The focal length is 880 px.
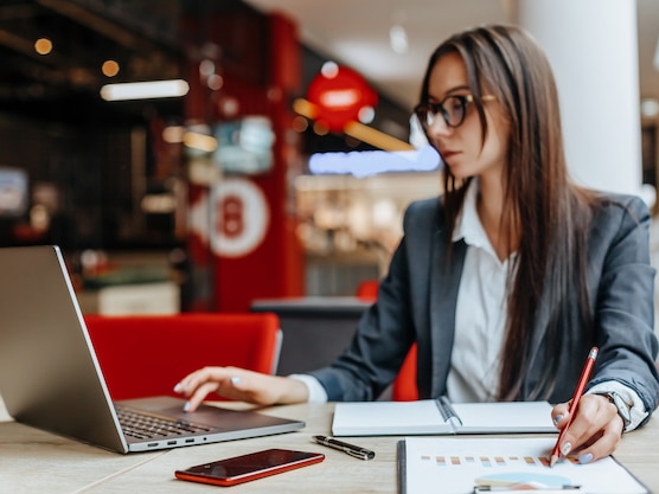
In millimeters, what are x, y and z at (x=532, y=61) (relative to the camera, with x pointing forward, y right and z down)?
(1717, 395, -361)

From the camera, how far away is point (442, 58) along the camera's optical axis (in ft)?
5.81

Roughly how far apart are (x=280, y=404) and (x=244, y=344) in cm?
43

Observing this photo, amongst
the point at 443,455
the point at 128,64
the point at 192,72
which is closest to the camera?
the point at 443,455

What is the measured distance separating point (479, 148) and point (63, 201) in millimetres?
13174

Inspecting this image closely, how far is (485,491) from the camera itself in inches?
38.1

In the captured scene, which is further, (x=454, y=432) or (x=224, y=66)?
(x=224, y=66)

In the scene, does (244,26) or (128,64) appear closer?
(244,26)

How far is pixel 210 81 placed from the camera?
821 centimetres

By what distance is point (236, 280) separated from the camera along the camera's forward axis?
9.04 m

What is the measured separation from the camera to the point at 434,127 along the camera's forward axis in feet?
5.65

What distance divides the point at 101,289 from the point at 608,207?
5774 mm

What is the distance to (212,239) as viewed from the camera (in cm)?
867

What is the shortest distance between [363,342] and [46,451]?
81 cm

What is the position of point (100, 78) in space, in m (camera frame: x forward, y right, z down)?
(11.37, -2.97, -2.18)

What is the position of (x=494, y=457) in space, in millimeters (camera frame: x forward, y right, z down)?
(1131, 212, 270)

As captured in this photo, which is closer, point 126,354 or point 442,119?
point 442,119

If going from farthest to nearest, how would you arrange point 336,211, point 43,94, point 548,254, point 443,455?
point 336,211
point 43,94
point 548,254
point 443,455

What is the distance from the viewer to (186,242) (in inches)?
327

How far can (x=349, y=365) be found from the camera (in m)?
1.90

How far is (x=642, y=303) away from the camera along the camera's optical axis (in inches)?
62.7

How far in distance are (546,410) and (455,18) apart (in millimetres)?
8239

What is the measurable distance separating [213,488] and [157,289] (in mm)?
7204
